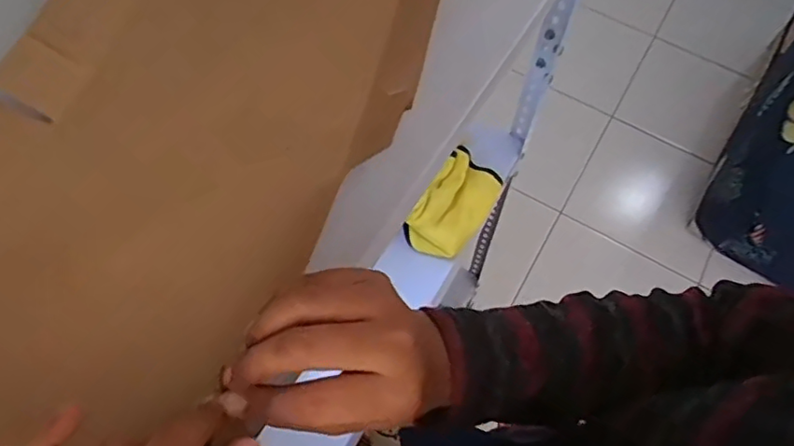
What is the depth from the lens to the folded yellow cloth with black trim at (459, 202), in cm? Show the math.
Edges: (482, 167), (422, 253)
Actual size across the view ≈ 14.5 cm
Apparent size = √((482 - 422)² + (253 - 167)²) = 105 px
Focal length ≈ 610 px
Distance = focal length · actual size / apparent size = 610 · 14.5 / 105 = 84.2 cm
